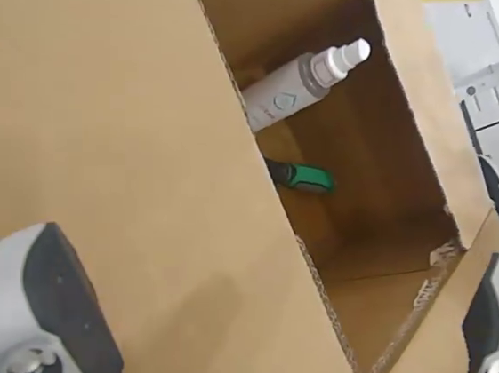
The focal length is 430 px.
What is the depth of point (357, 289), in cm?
35.1
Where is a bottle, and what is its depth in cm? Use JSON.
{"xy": [302, 83], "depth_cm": 34.4}
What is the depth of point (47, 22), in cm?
14.3
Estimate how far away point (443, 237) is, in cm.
37.6
